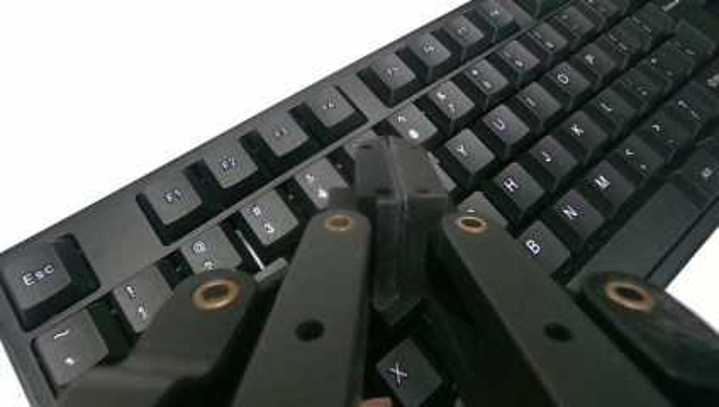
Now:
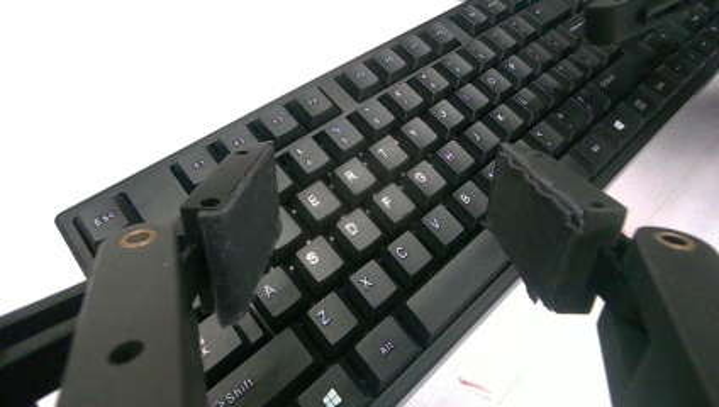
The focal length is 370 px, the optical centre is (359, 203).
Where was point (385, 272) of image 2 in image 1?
[424, 355]
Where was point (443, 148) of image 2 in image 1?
[502, 173]
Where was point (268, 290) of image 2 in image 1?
hidden
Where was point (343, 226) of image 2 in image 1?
hidden
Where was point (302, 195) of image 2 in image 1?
hidden
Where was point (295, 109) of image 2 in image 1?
[305, 116]
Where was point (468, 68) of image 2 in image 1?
[533, 61]
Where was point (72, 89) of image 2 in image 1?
[24, 83]
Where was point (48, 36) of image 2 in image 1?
out of view
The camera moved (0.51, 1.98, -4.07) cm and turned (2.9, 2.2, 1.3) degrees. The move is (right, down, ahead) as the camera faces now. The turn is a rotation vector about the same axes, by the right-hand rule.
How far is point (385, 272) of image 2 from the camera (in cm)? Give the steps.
Match in image 1: (424, 355)
Lens distortion: small
With the camera's turn undone = (424, 355) rotated by (-2.9, -2.2, -1.3) degrees = (414, 375)
Disparity in y = 375 - 272 = 103 px
Pixels from centre = 375 - 203 = 172 px
Depth = (focal length × move down - pixels from centre × move ahead) / disparity = (370 × 1.98 - 172 × (-4.07)) / 103 = (732.6 - (-700.04)) / 103 = 1432.64 / 103 = 13.9 cm
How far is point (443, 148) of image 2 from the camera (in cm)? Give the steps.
Match in image 1: (502, 173)
Lens distortion: small
With the camera's turn undone = (502, 173) rotated by (-2.9, -2.2, -1.3) degrees = (485, 189)
Disparity in x = 485 - 443 = 42 px
Pixels from centre = 485 - 359 = 126 px
Depth = (focal length × move right - pixels from centre × move ahead) / disparity = (370 × 0.51 - 126 × (-4.07)) / 42 = (188.7 - (-512.82)) / 42 = 701.52 / 42 = 16.7 cm
